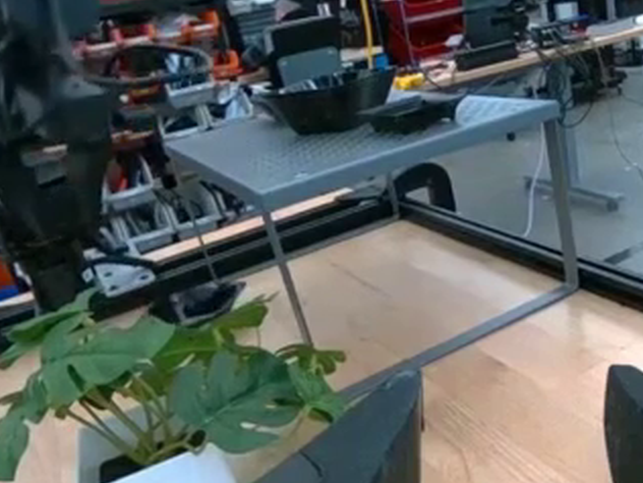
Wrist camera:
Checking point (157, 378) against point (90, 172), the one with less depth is point (157, 378).
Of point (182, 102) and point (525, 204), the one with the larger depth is point (525, 204).
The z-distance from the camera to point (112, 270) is 76.6 centimetres.
